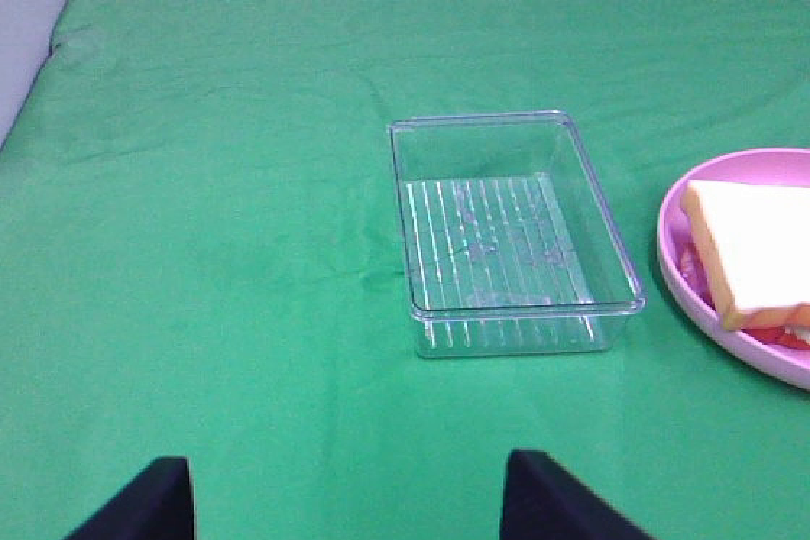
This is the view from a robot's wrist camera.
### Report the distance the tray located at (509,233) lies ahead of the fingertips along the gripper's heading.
0.394 metres

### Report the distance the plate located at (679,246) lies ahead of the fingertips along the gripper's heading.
0.364 metres

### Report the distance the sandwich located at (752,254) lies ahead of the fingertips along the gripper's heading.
0.310 metres

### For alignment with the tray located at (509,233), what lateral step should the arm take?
0.124 metres right

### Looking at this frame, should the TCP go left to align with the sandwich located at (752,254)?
No

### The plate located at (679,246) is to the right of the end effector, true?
Yes

